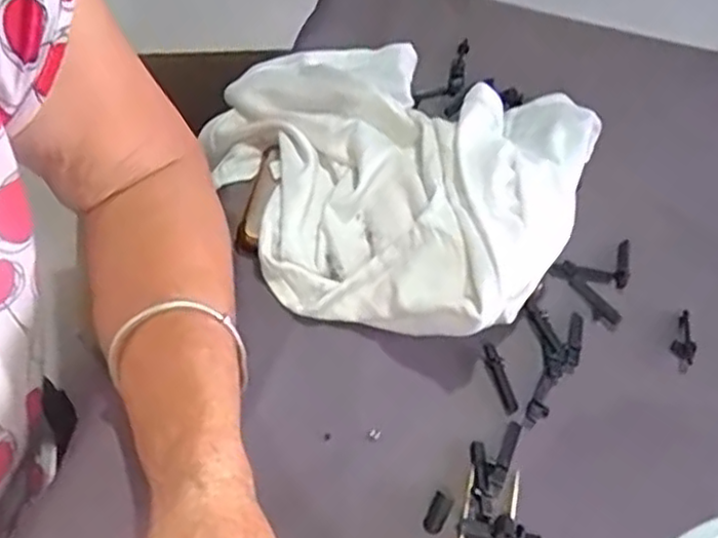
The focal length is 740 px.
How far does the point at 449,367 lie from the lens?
36.9 cm

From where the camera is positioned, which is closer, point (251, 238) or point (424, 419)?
point (424, 419)

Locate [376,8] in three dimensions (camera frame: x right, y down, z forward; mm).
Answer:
(13, -194, 548)

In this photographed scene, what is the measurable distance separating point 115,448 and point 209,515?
0.10 metres

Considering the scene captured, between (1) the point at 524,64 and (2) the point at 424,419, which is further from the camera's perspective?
(1) the point at 524,64

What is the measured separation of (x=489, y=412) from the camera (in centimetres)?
35.4

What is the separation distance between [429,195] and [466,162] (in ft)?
0.09

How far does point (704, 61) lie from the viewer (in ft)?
1.81

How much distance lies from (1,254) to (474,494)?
225mm

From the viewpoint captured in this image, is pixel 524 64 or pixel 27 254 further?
pixel 524 64

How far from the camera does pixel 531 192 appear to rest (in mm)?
373

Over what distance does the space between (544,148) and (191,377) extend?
0.23 metres

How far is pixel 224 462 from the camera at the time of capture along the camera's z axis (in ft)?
0.87

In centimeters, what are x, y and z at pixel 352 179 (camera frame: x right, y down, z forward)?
(-0.4, -4.9, 39.8)

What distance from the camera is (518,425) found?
350 millimetres

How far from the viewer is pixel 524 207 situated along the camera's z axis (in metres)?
0.37

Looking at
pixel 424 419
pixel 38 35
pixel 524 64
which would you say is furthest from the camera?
pixel 524 64

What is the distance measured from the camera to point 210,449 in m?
0.26

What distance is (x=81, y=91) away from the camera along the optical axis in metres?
0.30

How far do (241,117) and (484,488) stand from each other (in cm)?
26.5

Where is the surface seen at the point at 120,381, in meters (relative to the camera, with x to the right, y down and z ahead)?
(-0.102, 0.048, 0.316)

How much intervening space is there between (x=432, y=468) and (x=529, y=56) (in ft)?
1.57

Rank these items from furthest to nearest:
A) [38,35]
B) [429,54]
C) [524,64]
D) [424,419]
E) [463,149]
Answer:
1. [524,64]
2. [429,54]
3. [463,149]
4. [424,419]
5. [38,35]
